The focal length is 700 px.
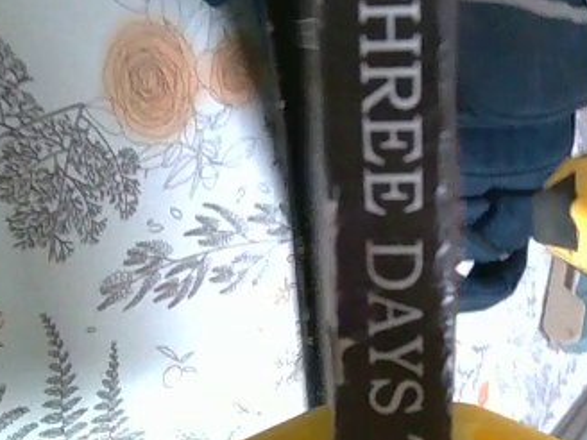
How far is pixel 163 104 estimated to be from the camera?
0.25m

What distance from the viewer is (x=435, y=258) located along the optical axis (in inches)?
2.02

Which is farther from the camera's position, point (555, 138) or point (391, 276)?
point (555, 138)

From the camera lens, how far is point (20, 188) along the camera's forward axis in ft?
0.68

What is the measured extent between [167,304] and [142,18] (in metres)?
0.10

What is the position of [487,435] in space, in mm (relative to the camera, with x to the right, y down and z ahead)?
(23, 25, 80)

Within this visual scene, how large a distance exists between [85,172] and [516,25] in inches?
7.80

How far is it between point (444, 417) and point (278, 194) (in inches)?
9.67

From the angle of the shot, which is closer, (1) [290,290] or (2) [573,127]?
(1) [290,290]

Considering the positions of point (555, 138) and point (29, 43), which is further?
point (555, 138)

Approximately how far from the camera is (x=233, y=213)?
0.28 m

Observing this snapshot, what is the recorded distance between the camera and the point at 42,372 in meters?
0.22

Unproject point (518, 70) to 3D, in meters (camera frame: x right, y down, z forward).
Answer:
(0.101, -0.067, 0.301)

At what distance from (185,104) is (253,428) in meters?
0.13

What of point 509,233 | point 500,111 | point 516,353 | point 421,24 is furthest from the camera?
point 516,353

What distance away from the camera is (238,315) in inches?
11.15

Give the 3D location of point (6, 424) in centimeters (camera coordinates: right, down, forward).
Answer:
(-8.0, 5.7, 20.9)

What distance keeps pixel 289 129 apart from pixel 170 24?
0.07 meters

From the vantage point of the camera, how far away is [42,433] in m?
0.22

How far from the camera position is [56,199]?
21.6 centimetres

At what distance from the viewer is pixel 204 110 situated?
0.856 ft

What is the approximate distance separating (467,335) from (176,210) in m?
0.28

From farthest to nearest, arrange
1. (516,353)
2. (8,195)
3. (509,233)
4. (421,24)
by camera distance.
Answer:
(516,353) > (509,233) > (8,195) > (421,24)
